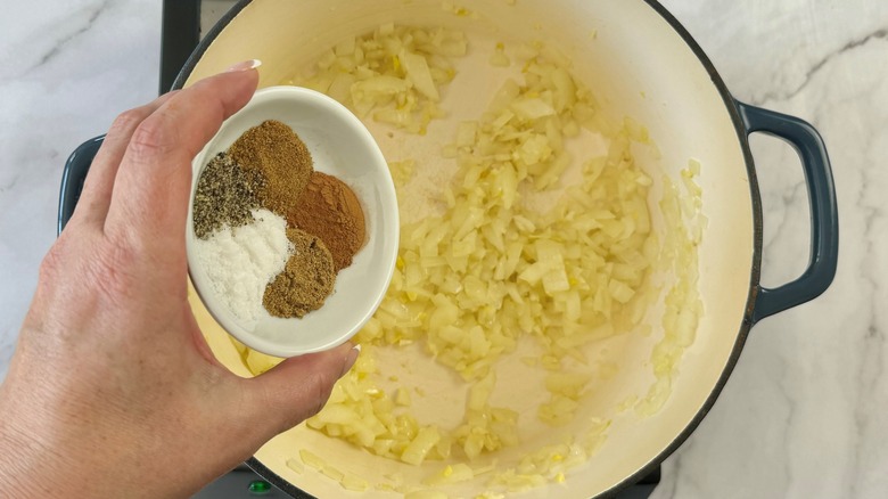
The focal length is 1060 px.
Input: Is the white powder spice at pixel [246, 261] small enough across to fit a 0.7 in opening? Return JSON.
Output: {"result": false}
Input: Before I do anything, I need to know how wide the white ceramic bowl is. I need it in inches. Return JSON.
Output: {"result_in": 4.0}
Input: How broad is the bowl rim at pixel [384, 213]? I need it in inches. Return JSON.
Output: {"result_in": 3.9}
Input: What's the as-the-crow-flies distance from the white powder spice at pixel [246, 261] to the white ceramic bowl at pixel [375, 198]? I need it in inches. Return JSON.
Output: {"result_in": 2.7}
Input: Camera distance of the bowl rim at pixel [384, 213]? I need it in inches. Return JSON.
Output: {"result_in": 16.7}
